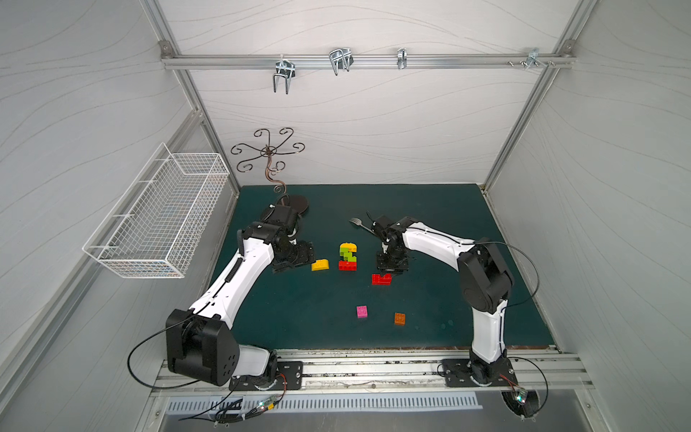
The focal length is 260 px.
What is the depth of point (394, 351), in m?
0.812
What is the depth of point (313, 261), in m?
0.738
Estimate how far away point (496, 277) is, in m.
0.542
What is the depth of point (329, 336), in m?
0.830
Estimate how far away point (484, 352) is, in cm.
63.6
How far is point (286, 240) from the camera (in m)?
0.621
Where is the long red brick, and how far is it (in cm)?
(378, 279), 92.2 cm
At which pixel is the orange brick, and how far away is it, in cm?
(400, 318), 84.1 cm
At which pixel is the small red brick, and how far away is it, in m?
(344, 265), 0.959 m
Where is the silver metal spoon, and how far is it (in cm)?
(357, 221), 110.2 cm
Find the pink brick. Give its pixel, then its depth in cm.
(362, 311), 85.7 cm
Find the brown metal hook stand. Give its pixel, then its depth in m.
(299, 204), 1.139 m
